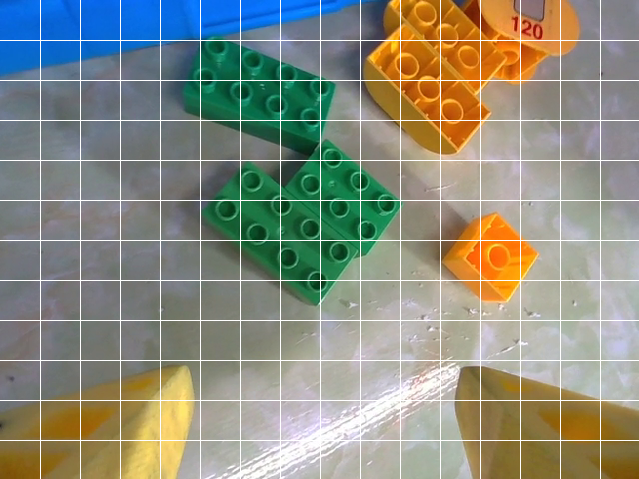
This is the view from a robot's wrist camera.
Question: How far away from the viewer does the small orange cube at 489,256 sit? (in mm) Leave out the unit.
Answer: 196

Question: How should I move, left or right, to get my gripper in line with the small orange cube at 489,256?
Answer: right

